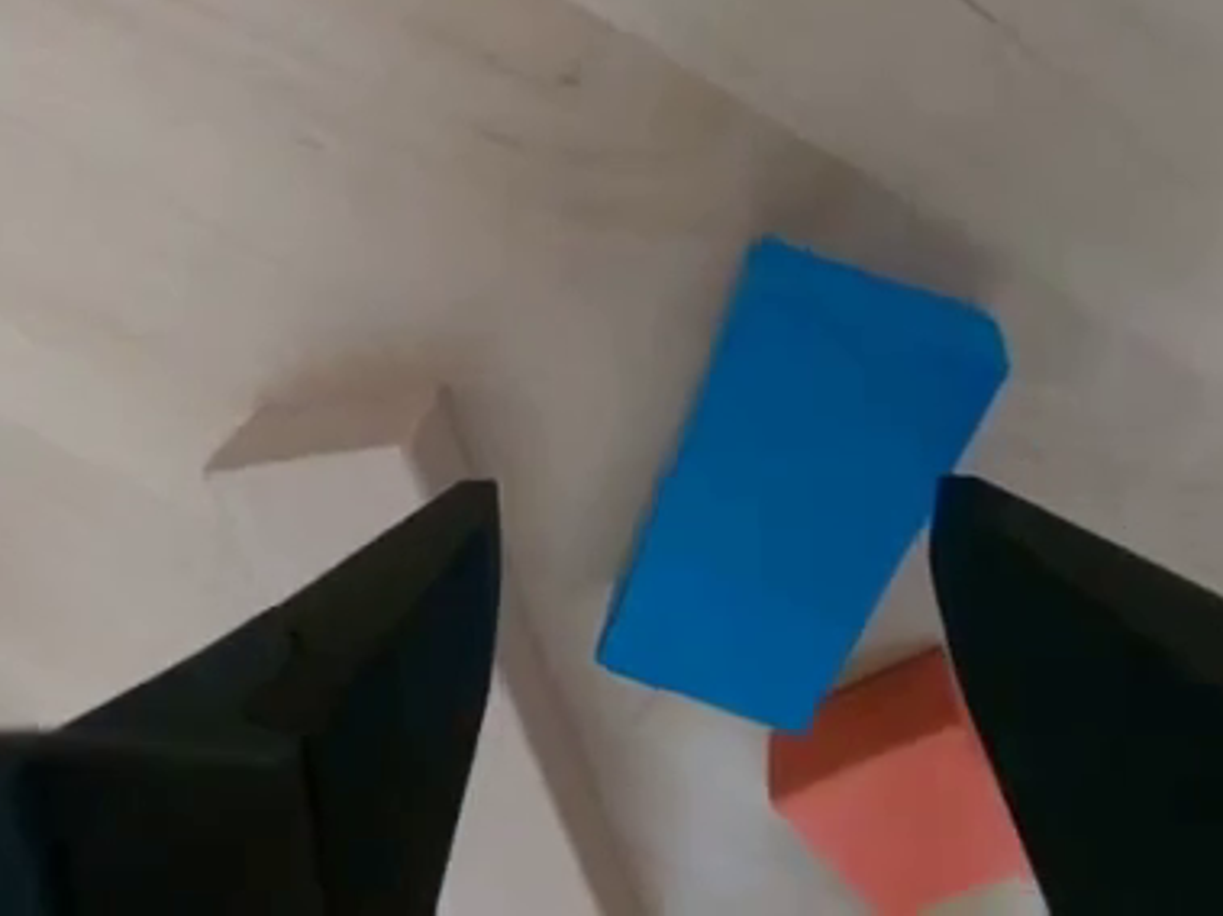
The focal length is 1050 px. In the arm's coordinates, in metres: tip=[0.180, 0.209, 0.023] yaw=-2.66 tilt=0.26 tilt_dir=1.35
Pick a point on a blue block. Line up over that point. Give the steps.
Blue block: at (805, 530)
Going straight down, the gripper lands at: (715, 464)
Offset right in the image: about 0.011 m
Offset up in the image: about -0.008 m
Image right, in the arm's axes = (cos(yaw), sin(yaw)) = (cos(-2.66), sin(-2.66)) = (-0.886, -0.463)
Image up, in the arm's axes = (-sin(yaw), cos(yaw)) = (0.463, -0.886)
Move = offset right * image right + offset up * image up = 0.011 * (-0.886, -0.463) + (-0.008) * (0.463, -0.886) = (-0.013, 0.002) m
Goal = tip + move = (0.180, 0.209) + (-0.013, 0.002) = (0.167, 0.211) m
Length of the move = sqrt((-0.013)^2 + 0.002^2) = 0.013 m
Lined up to begin with (within 0.02 m)? 0.013 < 0.02, so yes
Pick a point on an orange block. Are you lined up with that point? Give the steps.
Orange block: at (898, 772)
Going straight down, the gripper lands at: (715, 464)
Offset right in the image: about 0.027 m
Offset up in the image: about -0.050 m
Image right, in the arm's axes = (cos(yaw), sin(yaw)) = (cos(-2.66), sin(-2.66)) = (-0.886, -0.463)
Image up, in the arm's axes = (-sin(yaw), cos(yaw)) = (0.463, -0.886)
Move = offset right * image right + offset up * image up = 0.027 * (-0.886, -0.463) + (-0.050) * (0.463, -0.886) = (-0.047, 0.032) m
Goal = tip + move = (0.180, 0.209) + (-0.047, 0.032) = (0.133, 0.241) m
Length of the move = sqrt((-0.047)^2 + 0.032^2) = 0.057 m
Lined up (within 0.02 m)? 0.057 >= 0.02, so no
